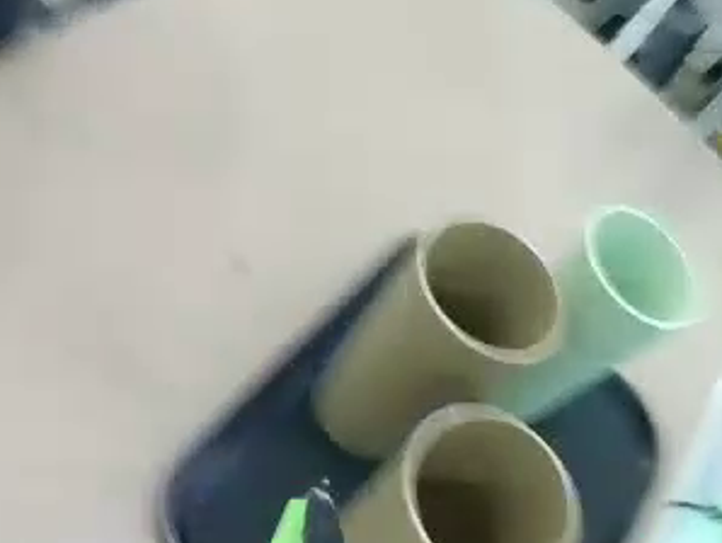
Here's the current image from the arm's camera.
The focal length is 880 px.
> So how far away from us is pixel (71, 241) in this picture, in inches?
21.0 inches or so.
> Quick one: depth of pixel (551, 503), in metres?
Estimated at 0.391 metres.
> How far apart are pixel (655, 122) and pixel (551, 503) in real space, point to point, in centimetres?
It comes to 64.8 centimetres.
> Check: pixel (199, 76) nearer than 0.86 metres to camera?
yep
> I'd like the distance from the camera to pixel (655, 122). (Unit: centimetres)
Maybe 92.7 centimetres.
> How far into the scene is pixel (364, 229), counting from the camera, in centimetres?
64.7 centimetres from the camera.
